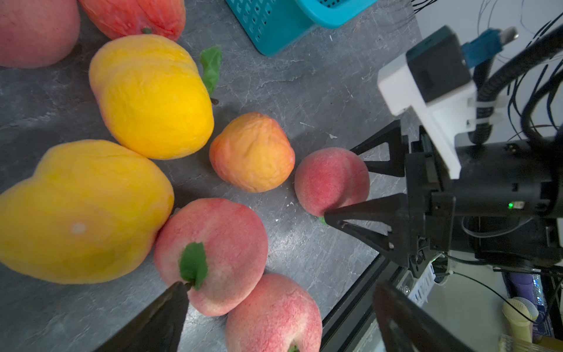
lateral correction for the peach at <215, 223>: left
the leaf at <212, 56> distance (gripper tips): 158 mm
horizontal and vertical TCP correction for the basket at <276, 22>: left: 3 mm, up: 126 mm
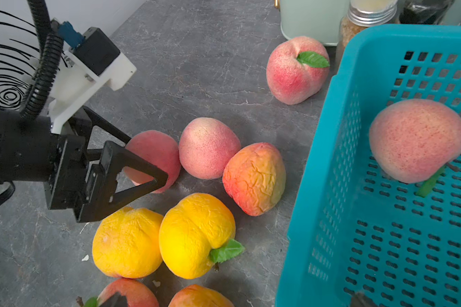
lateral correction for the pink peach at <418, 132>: right
